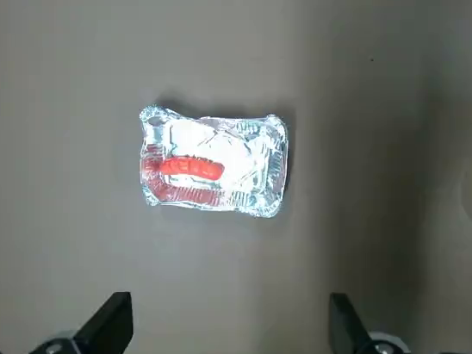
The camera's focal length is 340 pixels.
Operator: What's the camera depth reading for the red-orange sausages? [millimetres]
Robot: 542
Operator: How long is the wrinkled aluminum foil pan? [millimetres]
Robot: 226
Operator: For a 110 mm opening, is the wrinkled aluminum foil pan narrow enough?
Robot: No
